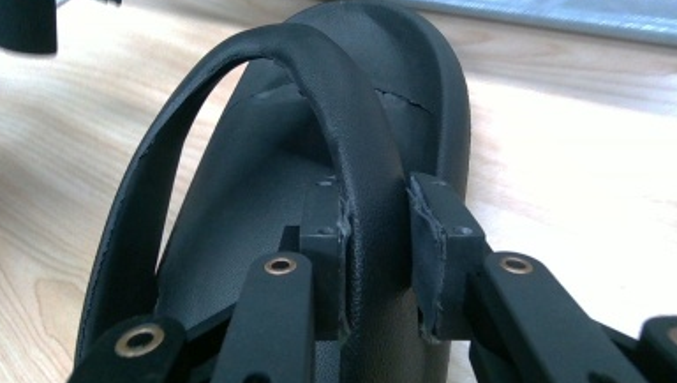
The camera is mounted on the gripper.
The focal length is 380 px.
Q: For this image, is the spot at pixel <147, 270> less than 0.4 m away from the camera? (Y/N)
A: Y
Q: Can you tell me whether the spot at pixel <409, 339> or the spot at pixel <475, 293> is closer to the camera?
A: spot at pixel <475, 293>
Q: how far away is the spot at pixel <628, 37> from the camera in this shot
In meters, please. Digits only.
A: 0.175
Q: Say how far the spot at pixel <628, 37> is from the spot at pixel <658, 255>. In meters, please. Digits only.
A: 0.107
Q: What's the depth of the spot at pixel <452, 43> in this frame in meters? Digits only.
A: 0.206
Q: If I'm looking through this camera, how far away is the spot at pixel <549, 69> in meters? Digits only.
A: 0.181
